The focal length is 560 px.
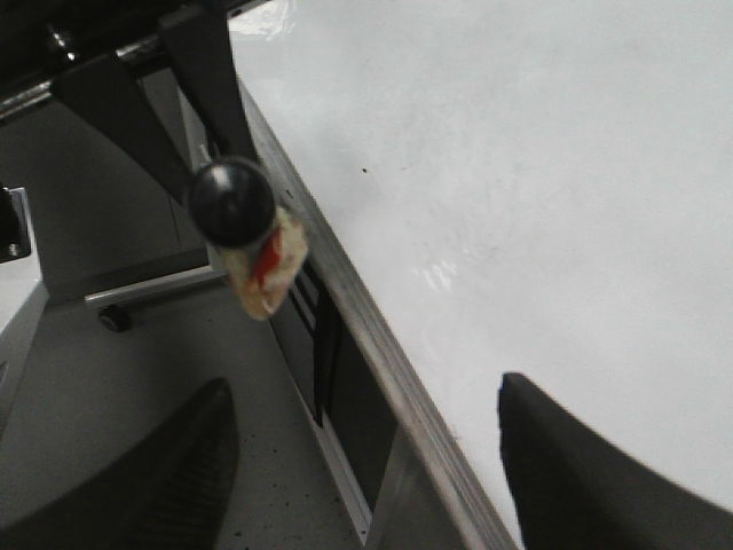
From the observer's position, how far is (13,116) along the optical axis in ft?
0.612

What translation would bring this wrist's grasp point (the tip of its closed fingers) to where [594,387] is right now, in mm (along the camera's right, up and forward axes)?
(92, -20, 116)

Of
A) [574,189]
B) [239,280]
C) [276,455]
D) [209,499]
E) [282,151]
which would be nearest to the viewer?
[209,499]

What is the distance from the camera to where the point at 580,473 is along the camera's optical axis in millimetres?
77

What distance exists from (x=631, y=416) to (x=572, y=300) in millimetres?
53

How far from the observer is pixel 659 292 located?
232mm

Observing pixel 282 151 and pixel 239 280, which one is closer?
pixel 239 280

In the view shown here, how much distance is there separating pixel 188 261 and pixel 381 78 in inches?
41.48

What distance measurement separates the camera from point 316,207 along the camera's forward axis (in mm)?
352

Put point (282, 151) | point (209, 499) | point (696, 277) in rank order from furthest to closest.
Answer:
point (282, 151) > point (696, 277) > point (209, 499)

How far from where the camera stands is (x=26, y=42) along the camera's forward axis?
0.542 feet

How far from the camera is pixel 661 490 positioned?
2.79 inches

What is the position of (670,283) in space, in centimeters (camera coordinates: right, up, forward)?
(12.2, -0.8, 23.0)

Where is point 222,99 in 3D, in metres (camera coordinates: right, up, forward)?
(-0.050, 0.055, 0.189)

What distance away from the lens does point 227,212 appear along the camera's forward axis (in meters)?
0.094

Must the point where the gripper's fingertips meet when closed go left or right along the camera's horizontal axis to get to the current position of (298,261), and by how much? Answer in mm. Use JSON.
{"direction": "left", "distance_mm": 20}

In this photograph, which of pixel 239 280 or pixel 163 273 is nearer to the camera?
pixel 239 280

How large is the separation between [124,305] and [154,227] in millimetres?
227

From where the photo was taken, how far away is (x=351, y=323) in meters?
0.306

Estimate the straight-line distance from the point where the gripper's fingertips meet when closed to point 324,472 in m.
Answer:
1.036

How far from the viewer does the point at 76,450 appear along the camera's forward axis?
115.7cm

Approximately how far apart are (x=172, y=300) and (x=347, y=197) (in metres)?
1.083

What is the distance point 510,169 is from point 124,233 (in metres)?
1.083

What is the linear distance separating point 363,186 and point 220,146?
155 mm

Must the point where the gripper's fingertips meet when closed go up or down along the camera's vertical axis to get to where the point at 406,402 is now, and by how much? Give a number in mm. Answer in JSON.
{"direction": "down", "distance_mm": 36}

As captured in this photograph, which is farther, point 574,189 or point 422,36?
point 422,36

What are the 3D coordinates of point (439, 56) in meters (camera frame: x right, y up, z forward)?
(0.041, 0.124, 0.338)
